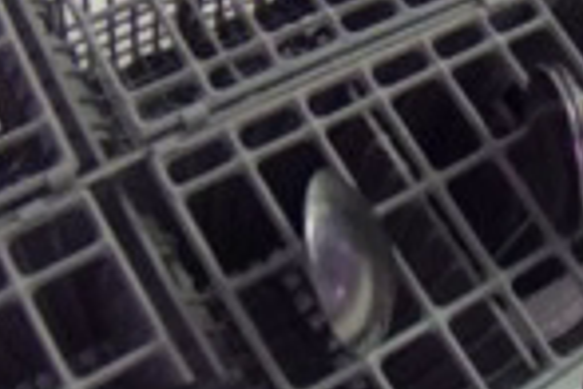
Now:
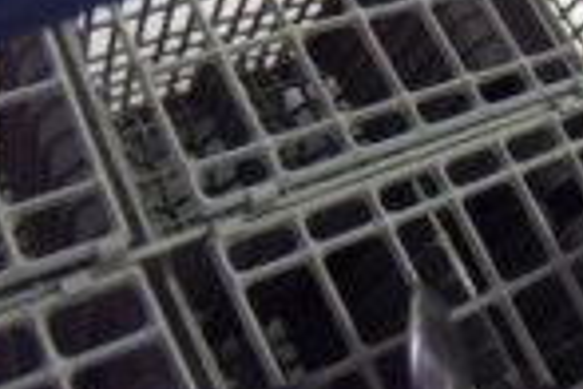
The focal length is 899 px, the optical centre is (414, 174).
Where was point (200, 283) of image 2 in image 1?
[147, 198]
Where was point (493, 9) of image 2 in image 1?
out of view
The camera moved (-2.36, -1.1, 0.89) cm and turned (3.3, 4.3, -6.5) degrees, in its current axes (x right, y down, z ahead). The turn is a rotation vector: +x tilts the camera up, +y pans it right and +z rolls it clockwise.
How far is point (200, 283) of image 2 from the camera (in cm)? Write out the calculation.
Match in image 1: (147, 198)
Lens distortion: too large to triangulate
Depth ~ 14.1 cm
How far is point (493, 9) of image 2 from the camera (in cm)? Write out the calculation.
Match in image 1: out of view, so can't triangulate
Depth ~ 18.1 cm
